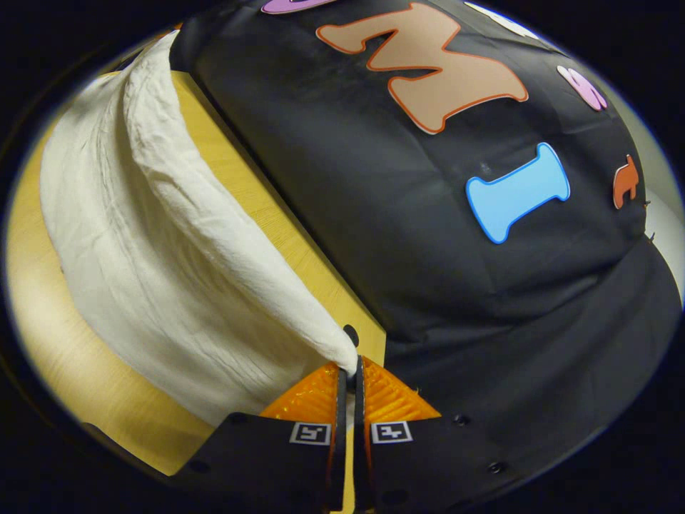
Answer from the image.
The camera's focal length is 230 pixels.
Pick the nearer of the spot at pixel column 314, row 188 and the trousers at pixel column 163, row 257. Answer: trousers at pixel column 163, row 257
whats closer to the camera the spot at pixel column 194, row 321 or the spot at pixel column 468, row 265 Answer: spot at pixel column 194, row 321
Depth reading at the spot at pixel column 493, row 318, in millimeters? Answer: 558
